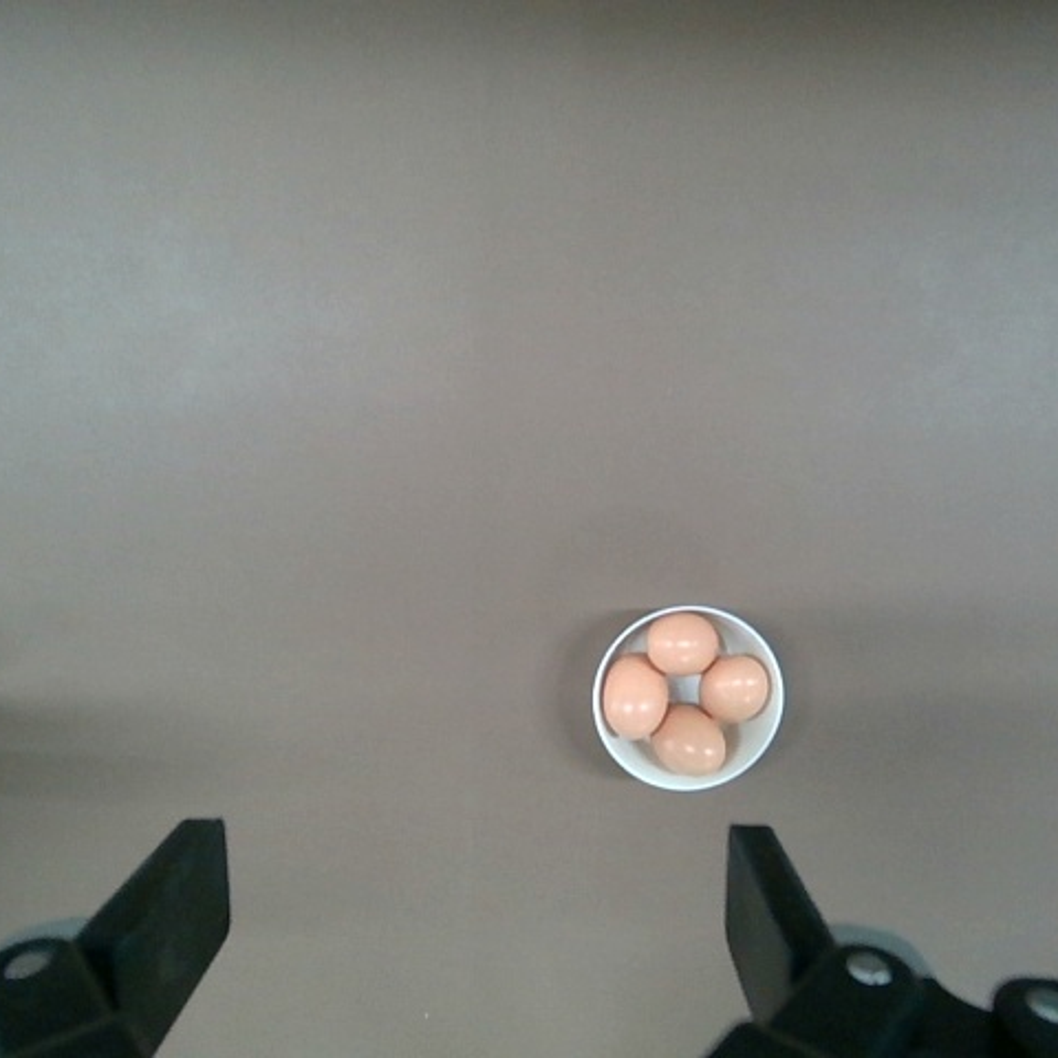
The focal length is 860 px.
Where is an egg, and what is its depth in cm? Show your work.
Pixel: (635, 688)
Opposite edges: (634, 655), (634, 737)
Size in the image = 737 − 655 = 82 px
Physical size ≈ 5.0 cm
Distance from the camera = focal length × physical size ÷ size in the image = 860 × 5.0 ÷ 82 = 52.4 cm
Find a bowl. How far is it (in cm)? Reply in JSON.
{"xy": [748, 739], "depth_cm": 54.2}
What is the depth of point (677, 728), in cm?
52.7
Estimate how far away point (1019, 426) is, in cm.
55.6
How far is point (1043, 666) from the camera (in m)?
0.57
